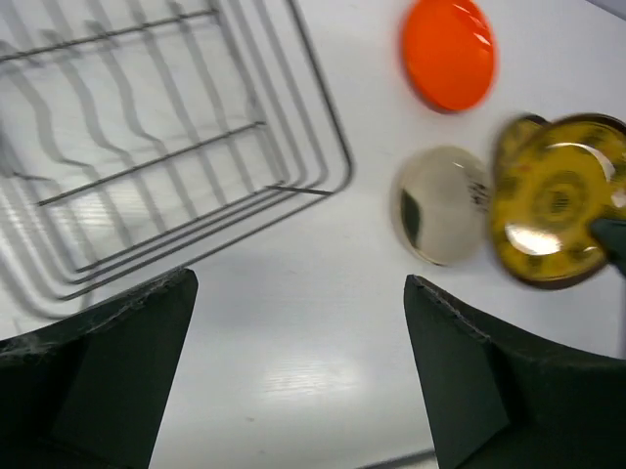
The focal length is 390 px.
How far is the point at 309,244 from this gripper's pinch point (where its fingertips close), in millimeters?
277

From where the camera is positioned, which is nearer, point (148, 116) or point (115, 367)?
point (115, 367)

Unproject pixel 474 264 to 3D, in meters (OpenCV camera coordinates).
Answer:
(0.226, 0.037, 0.534)

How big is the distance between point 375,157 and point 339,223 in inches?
3.63

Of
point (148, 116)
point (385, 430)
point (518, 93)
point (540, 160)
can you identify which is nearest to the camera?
point (148, 116)

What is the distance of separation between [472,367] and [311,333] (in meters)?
0.355

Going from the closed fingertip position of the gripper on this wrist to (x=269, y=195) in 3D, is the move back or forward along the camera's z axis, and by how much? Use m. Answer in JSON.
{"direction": "forward", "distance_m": 0.255}

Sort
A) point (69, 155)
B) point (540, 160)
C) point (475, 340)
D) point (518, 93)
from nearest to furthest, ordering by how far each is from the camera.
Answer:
1. point (475, 340)
2. point (69, 155)
3. point (540, 160)
4. point (518, 93)

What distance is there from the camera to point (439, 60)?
1.614ft

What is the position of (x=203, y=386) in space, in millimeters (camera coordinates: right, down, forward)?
(-108, 148, 380)

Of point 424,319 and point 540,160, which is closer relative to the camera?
point 424,319

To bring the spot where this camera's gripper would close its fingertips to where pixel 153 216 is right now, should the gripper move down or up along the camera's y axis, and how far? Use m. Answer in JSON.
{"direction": "up", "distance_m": 0.037}

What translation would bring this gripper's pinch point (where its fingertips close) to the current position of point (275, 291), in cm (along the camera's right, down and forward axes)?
(-3.4, 4.0, 26.1)

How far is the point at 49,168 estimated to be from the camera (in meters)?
0.321

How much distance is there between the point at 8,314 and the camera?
31.1cm

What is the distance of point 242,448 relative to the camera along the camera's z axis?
0.398 meters

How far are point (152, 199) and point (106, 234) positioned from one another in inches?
1.98

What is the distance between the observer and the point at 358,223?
0.453 metres

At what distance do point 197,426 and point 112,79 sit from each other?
0.337 meters

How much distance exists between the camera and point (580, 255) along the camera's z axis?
51.0 cm

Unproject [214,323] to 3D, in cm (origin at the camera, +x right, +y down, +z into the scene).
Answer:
(-9.8, 8.6, 38.3)

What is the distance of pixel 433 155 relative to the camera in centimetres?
48.9

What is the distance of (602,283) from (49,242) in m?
0.815

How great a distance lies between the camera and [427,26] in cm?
48.1

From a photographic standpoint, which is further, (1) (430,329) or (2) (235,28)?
(2) (235,28)

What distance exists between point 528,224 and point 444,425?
50.5 centimetres

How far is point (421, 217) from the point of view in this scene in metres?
0.487
